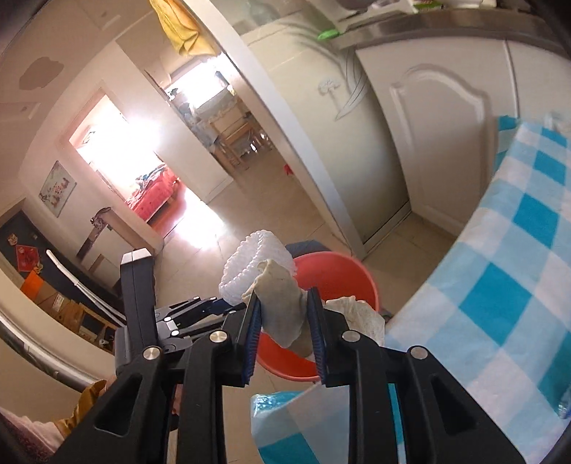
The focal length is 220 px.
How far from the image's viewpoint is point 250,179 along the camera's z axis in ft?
7.305

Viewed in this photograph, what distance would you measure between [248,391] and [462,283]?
0.923 metres

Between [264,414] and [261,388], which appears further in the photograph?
[261,388]

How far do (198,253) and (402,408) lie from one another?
6.374ft

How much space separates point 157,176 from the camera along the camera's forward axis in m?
3.657

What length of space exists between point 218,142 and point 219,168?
0.315m

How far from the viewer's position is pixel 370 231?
0.873m

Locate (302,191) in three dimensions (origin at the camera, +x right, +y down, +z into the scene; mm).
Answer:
(114, -280, 1531)

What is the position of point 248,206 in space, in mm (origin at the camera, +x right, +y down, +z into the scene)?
(-306, -213, 1840)

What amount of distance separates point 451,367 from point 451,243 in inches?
30.75

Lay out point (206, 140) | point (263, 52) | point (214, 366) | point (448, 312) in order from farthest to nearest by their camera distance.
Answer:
point (206, 140) → point (263, 52) → point (448, 312) → point (214, 366)

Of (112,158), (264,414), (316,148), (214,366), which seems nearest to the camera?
(214,366)

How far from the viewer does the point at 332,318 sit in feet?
0.297

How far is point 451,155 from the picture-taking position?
0.422m

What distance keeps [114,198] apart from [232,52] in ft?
7.745

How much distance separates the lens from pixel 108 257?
5.996 ft

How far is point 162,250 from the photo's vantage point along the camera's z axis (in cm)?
245.5

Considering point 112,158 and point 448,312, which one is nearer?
point 448,312

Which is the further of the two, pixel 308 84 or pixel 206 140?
pixel 206 140

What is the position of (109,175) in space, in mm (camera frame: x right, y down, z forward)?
(-3362, -1111, 3196)

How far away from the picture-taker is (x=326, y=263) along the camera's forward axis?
371 mm

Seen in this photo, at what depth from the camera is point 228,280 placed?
244mm

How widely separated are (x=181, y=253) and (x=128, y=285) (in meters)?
2.124
